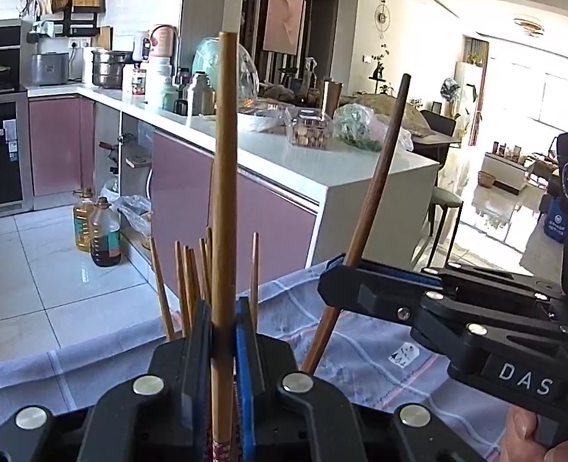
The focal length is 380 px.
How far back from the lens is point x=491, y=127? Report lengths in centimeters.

about 505.6 centimeters

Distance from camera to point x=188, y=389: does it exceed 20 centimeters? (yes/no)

no

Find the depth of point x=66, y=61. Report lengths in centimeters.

about 193.5 centimeters

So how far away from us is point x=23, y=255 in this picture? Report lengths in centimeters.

about 163.4 centimeters

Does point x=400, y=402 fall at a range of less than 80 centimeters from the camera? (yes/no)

yes

